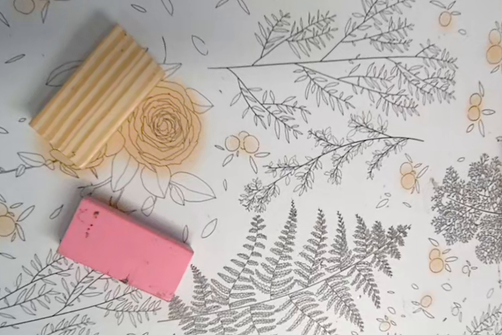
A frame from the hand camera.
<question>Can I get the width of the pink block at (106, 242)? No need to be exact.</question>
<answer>It's about 3 centimetres across.</answer>
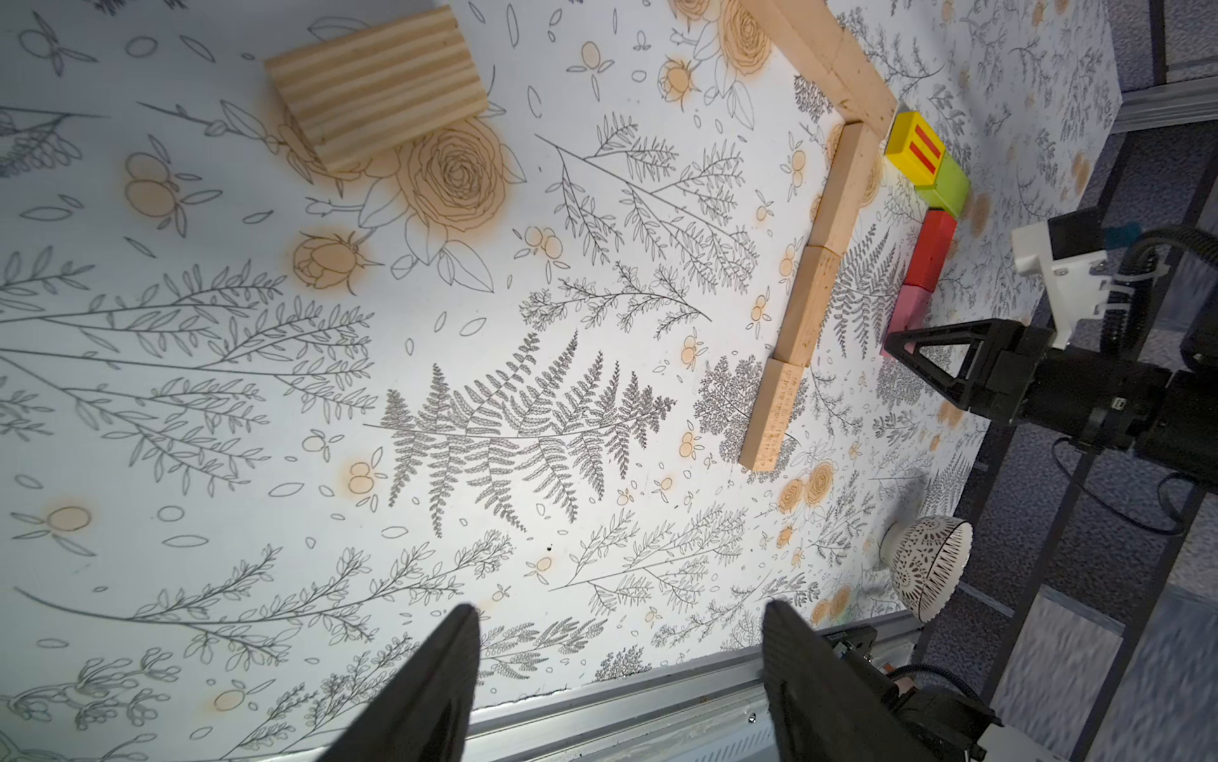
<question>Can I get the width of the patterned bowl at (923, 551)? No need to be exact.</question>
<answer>It's about 10 centimetres across.</answer>
